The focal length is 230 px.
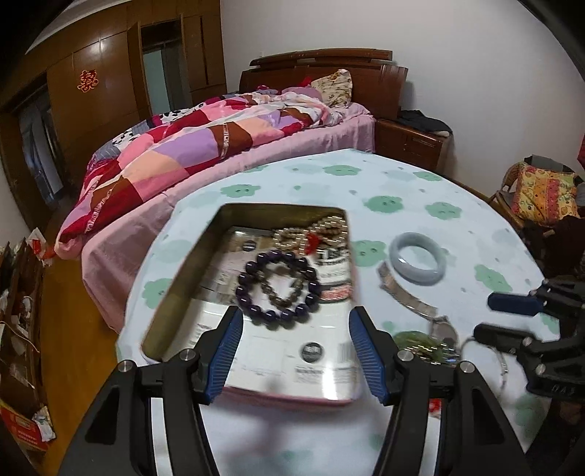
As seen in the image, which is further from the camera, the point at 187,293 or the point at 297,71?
the point at 297,71

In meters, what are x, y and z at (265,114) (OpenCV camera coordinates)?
(-0.162, -0.755, 1.061)

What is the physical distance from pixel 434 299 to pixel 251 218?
22.9cm

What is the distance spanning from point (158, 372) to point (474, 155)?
2.033m

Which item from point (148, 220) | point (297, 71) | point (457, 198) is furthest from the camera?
point (297, 71)

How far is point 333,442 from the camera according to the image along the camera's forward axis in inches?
4.42

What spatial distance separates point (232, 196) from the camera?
34.3cm

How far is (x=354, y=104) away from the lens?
1418 mm

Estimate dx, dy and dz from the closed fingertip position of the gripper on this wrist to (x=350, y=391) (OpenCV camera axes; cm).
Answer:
(4.2, 6.9, 1.1)

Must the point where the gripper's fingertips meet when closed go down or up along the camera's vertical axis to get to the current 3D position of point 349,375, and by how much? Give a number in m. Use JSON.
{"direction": "down", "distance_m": 0.060}

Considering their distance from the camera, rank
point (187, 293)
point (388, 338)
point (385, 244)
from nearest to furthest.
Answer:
point (388, 338)
point (187, 293)
point (385, 244)

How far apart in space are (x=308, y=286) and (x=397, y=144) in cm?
157.6

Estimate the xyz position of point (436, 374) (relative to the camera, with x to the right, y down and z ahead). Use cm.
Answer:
(5.3, 4.6, 6.3)

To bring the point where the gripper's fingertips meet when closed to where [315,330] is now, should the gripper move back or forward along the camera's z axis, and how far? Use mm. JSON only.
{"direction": "forward", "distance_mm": 54}

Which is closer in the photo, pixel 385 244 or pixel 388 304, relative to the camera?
pixel 388 304

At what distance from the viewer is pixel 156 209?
66.4 centimetres

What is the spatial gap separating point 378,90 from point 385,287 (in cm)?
175.2

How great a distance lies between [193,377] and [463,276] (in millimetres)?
283

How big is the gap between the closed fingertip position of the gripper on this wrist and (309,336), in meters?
0.062

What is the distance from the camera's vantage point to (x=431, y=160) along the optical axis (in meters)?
1.230

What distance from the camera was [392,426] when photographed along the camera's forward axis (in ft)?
0.150

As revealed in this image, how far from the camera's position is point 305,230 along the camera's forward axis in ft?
0.863

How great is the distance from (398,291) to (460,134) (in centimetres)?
182.9

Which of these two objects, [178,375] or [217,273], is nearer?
[178,375]

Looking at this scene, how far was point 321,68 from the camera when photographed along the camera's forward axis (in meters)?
1.495

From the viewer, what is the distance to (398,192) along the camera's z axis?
34.1 cm

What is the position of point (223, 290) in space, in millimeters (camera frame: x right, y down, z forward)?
(-72, 38, 215)
